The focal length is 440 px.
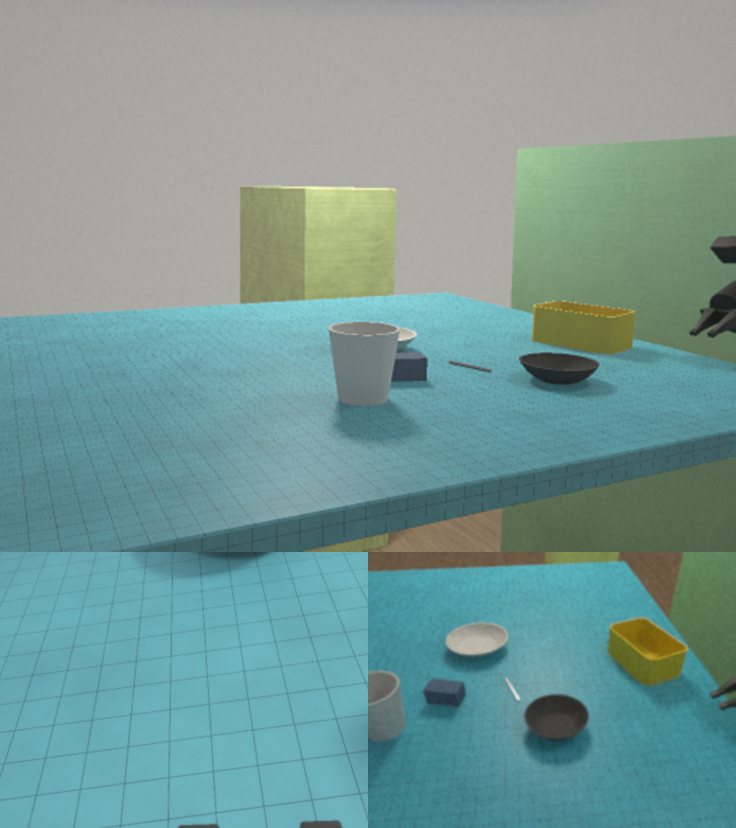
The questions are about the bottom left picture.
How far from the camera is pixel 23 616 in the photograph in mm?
285

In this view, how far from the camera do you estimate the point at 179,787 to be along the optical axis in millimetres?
180

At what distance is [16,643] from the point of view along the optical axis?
0.267 metres

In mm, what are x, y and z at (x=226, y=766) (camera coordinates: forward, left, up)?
(183, -18, -32)

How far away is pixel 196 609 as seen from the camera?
259 mm

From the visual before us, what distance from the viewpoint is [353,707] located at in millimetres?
190

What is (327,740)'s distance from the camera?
181 mm

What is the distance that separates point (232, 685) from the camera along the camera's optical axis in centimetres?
21.3

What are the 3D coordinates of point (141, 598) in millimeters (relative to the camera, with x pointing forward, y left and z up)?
(277, 26, 57)

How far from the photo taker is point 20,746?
0.212m

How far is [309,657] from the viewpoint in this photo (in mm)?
216

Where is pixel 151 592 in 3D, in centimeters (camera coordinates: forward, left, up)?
(27.9, 2.0, 6.0)
